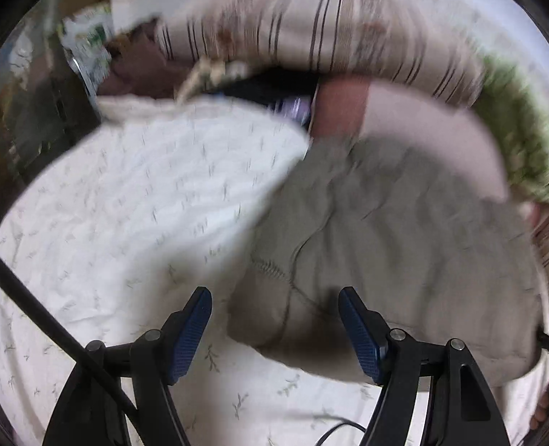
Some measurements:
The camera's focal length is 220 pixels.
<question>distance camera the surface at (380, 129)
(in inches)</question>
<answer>Estimated at 15 in.</answer>
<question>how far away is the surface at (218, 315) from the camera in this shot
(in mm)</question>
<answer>The depth is 198 mm.</answer>
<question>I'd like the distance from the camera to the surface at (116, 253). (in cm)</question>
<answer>Somewhere near 22 cm.</answer>
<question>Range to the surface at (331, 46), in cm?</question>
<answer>Roughly 31 cm from the viewpoint.</answer>
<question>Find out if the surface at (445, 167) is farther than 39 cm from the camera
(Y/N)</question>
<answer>N.</answer>
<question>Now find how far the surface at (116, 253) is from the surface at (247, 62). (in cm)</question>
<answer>~46 cm</answer>
